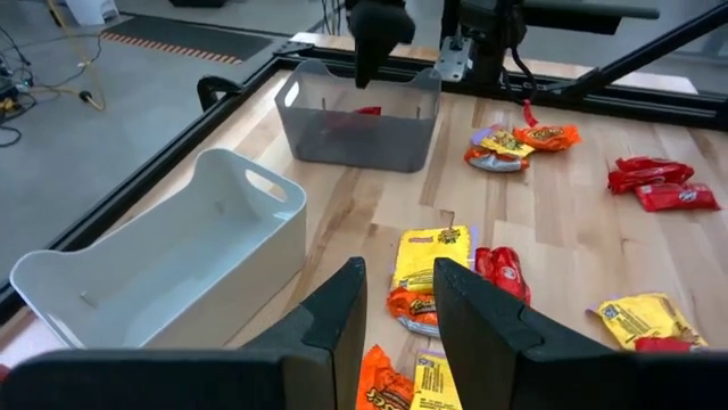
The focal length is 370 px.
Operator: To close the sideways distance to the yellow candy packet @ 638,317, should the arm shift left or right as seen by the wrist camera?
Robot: Right.
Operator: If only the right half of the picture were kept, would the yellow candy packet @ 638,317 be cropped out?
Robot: No.
